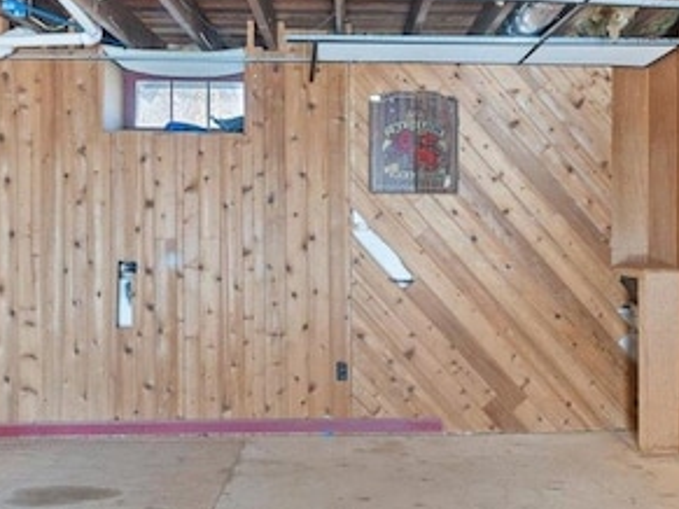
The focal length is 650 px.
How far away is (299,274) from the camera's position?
4.16 meters

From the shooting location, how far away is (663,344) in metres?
3.55

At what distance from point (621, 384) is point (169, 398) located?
2.90 meters

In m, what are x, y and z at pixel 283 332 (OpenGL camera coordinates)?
(-0.35, -0.50, -4.16)

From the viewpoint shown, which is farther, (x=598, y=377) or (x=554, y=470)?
(x=598, y=377)

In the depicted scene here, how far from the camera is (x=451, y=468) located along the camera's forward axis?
351 centimetres

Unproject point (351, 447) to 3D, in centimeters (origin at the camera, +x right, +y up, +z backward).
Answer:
(8, -114, -387)

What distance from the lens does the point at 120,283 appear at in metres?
4.17

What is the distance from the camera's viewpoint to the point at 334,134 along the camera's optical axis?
13.6 ft

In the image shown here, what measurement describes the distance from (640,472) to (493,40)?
2433mm

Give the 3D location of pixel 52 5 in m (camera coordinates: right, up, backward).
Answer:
(-1.61, 1.40, -3.67)

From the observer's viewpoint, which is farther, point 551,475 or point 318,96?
point 318,96

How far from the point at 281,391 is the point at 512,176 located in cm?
202

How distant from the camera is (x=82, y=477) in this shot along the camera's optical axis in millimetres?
3489

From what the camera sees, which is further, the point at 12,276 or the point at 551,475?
the point at 12,276

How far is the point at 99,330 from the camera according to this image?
4.19 meters

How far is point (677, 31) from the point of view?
11.5 feet

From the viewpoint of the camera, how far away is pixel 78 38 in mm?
3626

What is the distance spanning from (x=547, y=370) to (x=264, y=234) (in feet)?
6.59

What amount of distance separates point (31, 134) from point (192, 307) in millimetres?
1492

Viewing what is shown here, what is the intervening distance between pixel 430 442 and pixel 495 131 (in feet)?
6.53
